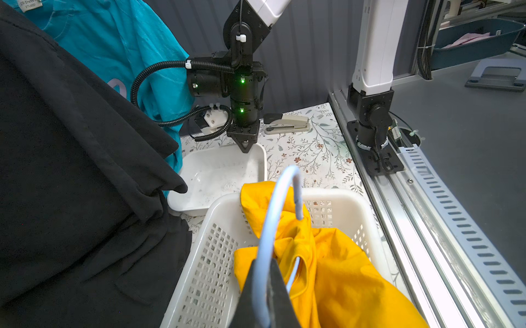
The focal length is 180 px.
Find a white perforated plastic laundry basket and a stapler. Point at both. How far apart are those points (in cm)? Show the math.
White perforated plastic laundry basket: pixel (203, 302), depth ≈ 26.8 cm
Stapler: pixel (283, 123), depth ≈ 59.5 cm
Gap across the image ≈ 34.7 cm
Depth gap = 59.5 - 26.8 = 32.7 cm
Distance = √(gap across the image² + depth gap²) = √(34.7² + 32.7²) = 47.7 cm
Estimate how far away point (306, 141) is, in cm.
55.0
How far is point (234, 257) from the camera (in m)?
0.326
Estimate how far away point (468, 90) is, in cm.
51.0
